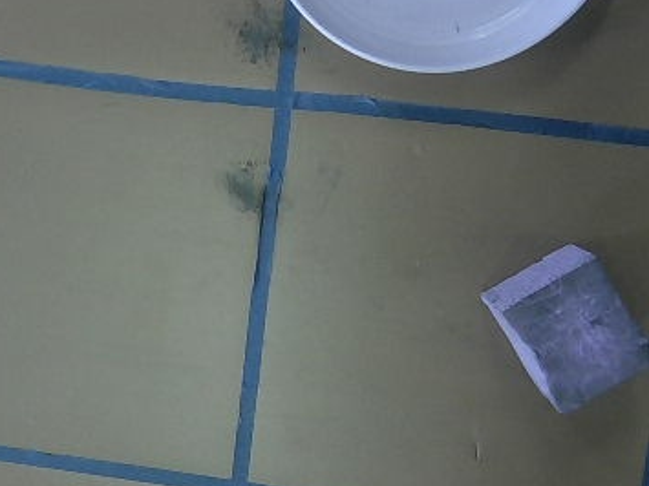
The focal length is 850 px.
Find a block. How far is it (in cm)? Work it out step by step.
Pixel: (573, 333)
Endpoints: (531, 265), (609, 388)
Size in pixels = sqrt((609 - 531)^2 + (388 - 265)^2) = 146 px
Actual size ≈ 7.7 cm
Distance = focal length * actual size / size in pixels = 850 * 7.7 / 146 = 44.8 cm
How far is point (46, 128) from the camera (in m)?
0.502
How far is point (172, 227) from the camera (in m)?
0.501
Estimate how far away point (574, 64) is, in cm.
47.2
